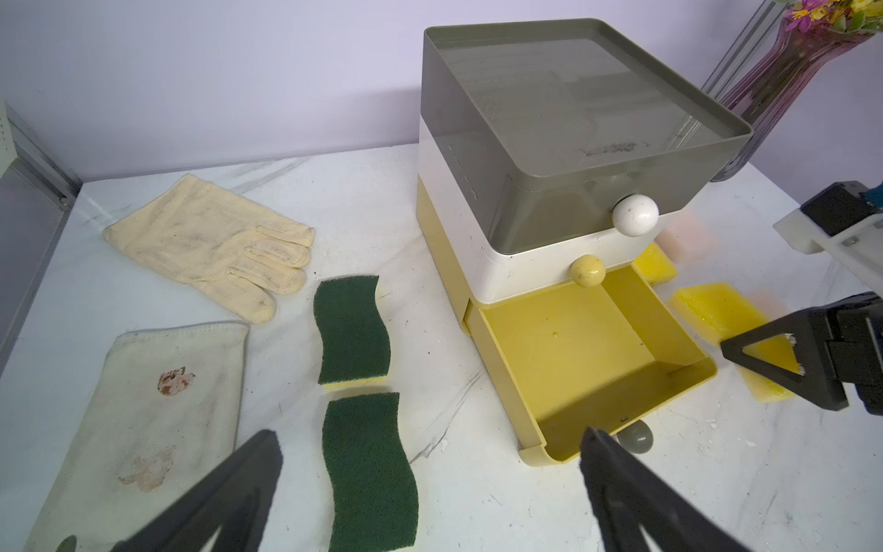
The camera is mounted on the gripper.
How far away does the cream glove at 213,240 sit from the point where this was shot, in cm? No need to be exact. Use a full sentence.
The cream glove at 213,240 lies at roughly 40 cm from the camera.
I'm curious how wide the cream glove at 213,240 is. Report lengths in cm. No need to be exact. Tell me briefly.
Edge to edge, the cream glove at 213,240 spans 14 cm.
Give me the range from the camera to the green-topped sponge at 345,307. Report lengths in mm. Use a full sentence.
The camera is separated from the green-topped sponge at 345,307 by 341 mm.
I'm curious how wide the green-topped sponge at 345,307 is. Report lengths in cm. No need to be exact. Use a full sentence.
Side to side, the width of the green-topped sponge at 345,307 is about 7 cm.
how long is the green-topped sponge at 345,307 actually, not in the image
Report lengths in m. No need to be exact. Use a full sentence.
The overall length of the green-topped sponge at 345,307 works out to 0.11 m.
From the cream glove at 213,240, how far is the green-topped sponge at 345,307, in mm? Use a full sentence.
The 3D distance between the cream glove at 213,240 and the green-topped sponge at 345,307 comes to 205 mm.
